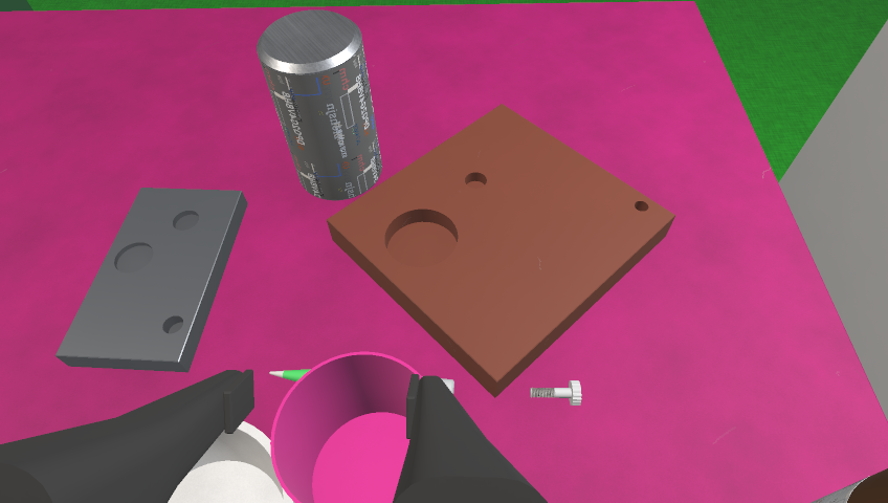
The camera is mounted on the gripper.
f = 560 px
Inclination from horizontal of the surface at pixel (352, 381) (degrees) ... 90°
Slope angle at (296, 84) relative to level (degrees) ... 90°
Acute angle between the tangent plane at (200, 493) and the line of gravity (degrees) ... 90°
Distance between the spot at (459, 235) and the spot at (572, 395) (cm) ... 12.6 centimeters
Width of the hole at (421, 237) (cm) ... 5.0 centimeters
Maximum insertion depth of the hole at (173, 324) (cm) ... 0.9 centimeters
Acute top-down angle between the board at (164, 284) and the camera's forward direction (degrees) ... 5°
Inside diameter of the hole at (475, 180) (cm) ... 1.6 centimeters
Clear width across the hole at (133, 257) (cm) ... 2.6 centimeters
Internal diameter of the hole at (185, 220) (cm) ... 1.9 centimeters
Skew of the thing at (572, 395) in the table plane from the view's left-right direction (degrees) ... 1°
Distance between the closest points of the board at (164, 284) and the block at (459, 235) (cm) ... 7.2 centimeters
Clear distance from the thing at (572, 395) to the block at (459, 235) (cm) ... 1.2 centimeters
